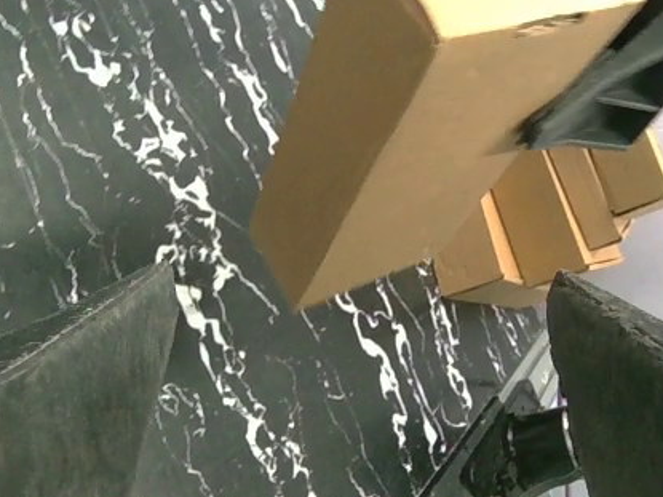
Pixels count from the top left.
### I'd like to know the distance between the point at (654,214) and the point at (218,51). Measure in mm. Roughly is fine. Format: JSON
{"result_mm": 570}

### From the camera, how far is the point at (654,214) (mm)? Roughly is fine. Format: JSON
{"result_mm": 737}

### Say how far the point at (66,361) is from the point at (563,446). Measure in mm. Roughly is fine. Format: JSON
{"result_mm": 508}

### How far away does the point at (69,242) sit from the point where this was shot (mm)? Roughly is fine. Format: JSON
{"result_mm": 292}

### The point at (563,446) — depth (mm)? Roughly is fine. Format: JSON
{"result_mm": 524}

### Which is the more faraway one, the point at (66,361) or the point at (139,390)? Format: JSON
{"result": "point at (139,390)"}

